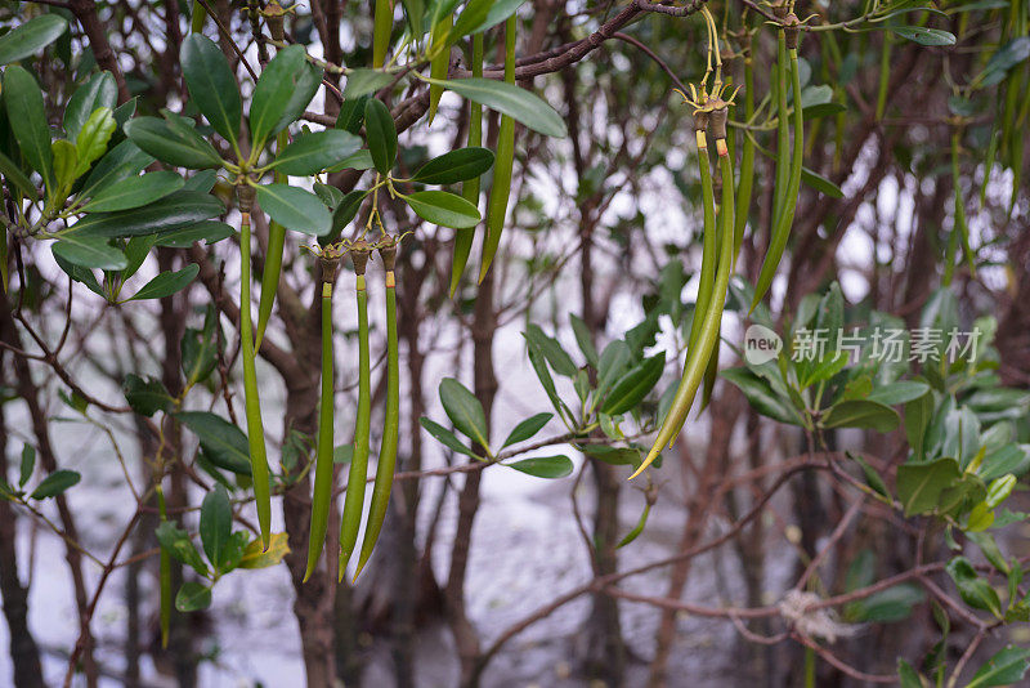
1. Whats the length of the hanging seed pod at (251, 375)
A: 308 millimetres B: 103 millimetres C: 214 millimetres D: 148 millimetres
C
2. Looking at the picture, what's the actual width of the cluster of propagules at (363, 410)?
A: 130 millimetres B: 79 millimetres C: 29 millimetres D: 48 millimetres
D
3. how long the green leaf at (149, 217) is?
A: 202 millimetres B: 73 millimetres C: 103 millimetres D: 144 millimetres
C
